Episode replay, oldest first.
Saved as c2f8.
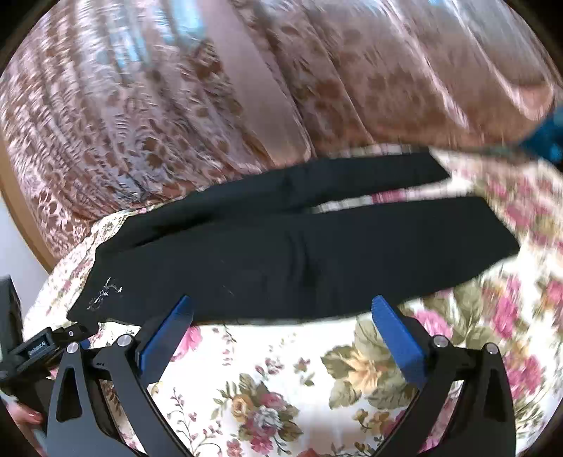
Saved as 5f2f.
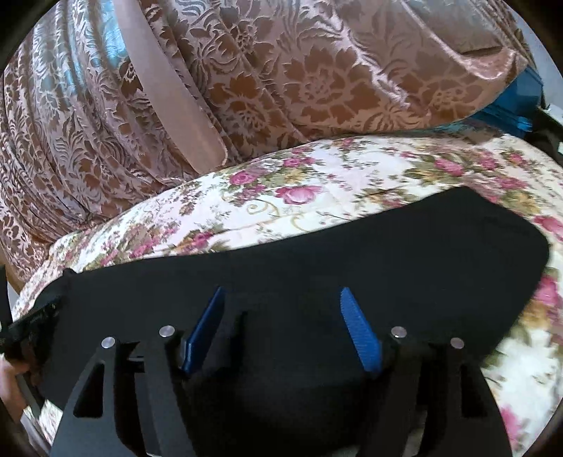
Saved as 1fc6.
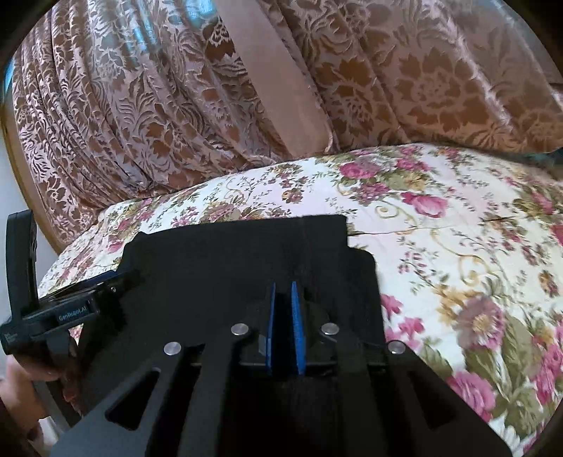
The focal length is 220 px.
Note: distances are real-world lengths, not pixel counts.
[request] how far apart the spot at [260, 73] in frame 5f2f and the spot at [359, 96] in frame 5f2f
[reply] 0.214 m
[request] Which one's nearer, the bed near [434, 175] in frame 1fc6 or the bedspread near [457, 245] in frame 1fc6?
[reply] The bedspread
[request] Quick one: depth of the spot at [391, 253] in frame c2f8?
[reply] 0.213 m
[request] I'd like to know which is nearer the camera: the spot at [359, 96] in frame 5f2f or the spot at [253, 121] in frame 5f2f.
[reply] The spot at [359, 96] in frame 5f2f
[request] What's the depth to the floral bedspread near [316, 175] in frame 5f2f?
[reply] 0.329 m
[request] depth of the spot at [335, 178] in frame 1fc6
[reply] 0.334 m
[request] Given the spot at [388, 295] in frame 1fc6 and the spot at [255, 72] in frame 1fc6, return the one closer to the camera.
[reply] The spot at [388, 295] in frame 1fc6
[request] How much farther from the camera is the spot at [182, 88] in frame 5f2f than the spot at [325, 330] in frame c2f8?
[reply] 0.142 m
